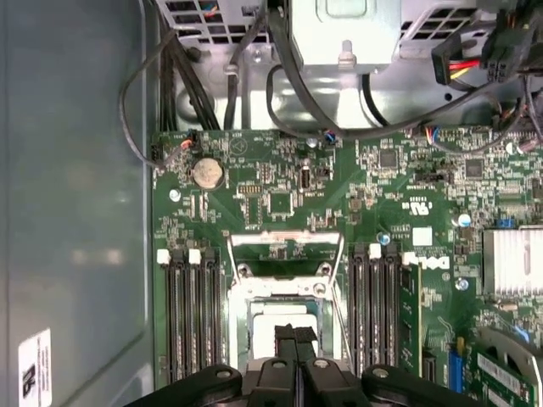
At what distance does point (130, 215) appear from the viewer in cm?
20.4

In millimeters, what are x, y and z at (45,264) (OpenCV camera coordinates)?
(-86, 21, 126)

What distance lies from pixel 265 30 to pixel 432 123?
0.430ft

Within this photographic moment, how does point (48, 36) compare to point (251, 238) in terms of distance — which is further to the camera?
point (251, 238)

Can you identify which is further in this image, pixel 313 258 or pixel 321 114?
pixel 313 258

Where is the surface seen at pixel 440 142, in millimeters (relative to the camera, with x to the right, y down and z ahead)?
(116, -45, 228)

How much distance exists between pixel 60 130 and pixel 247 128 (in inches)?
5.18

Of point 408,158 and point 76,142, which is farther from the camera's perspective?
point 408,158

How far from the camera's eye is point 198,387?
94mm

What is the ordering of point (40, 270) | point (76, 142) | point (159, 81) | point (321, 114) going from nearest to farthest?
1. point (40, 270)
2. point (76, 142)
3. point (321, 114)
4. point (159, 81)

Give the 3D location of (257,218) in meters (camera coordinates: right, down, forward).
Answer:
(-0.010, 0.007, 0.230)

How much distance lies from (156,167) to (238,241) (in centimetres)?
7.7

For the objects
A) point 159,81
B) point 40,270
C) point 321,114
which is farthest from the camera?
point 159,81

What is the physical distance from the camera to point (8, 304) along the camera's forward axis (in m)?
0.109

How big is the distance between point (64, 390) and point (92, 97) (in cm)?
13.2

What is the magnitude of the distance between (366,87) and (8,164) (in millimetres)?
209

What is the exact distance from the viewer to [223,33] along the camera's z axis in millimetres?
222

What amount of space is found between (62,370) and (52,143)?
93mm

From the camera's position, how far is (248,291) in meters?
0.224

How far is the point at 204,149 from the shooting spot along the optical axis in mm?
231

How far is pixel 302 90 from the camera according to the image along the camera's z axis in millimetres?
166

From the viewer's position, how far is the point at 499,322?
22.6 centimetres

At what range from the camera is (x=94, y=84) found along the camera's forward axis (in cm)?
16.3
